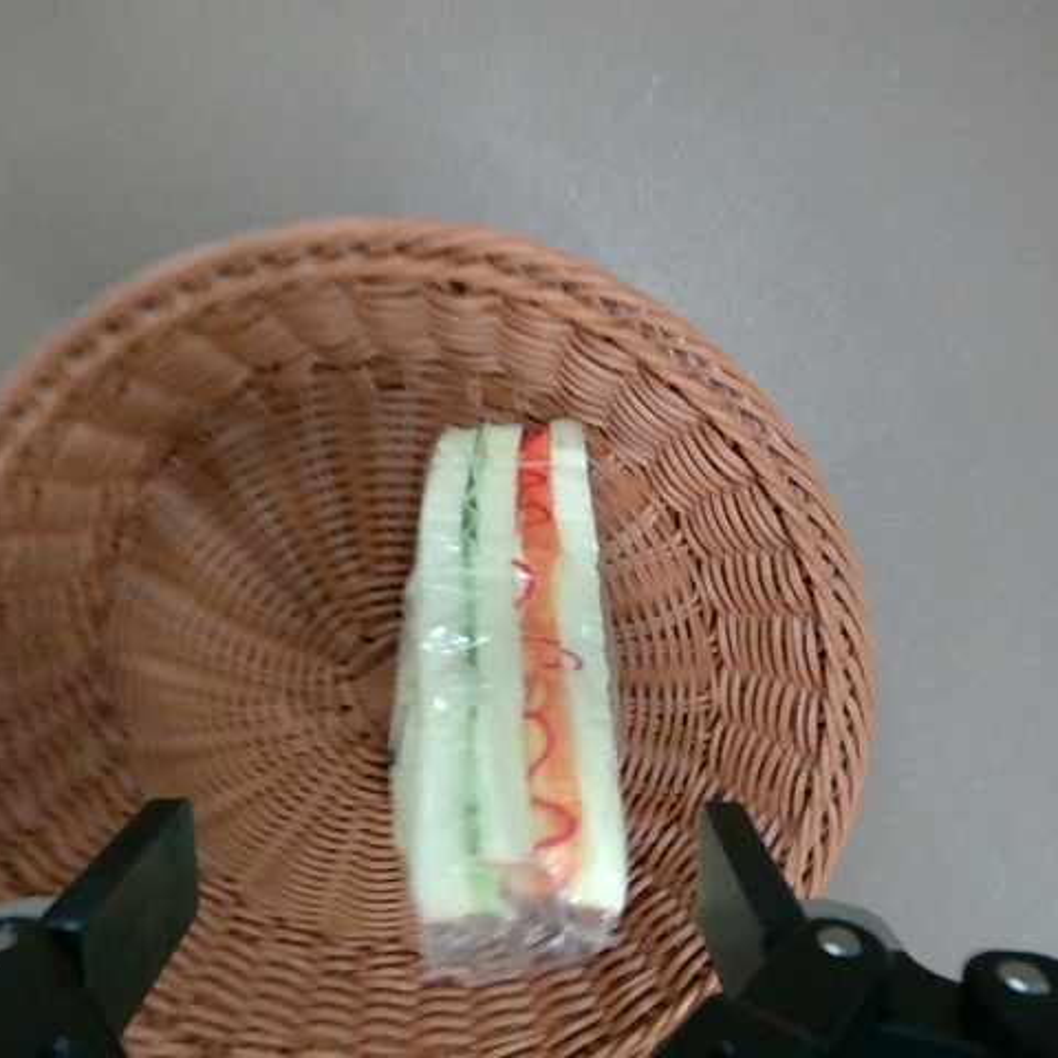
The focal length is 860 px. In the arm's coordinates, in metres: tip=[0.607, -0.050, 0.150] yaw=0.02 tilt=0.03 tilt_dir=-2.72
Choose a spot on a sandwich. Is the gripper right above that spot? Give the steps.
Sandwich: at (512, 695)
Going straight down, the gripper lands at: (470, 729)
Offset right in the picture ≈ 0.010 m
Offset up in the picture ≈ 0.005 m
Picture right, in the arm's axes = (cos(yaw), sin(yaw)) = (cos(0.02), sin(0.02)) = (1.000, 0.020)
Picture up, in the arm's axes = (-sin(yaw), cos(yaw)) = (-0.020, 1.000)
Move = offset right × picture right + offset up × picture up = 0.010 × (1.000, 0.020) + 0.005 × (-0.020, 1.000) = (0.010, 0.005) m
New position = tip + move = (0.607, -0.050) + (0.010, 0.005) = (0.617, -0.045) m
Distance to move = √(0.010² + 0.005²) = 0.011 m
Lined up (within 0.02 m)? 0.011 < 0.02, so yes
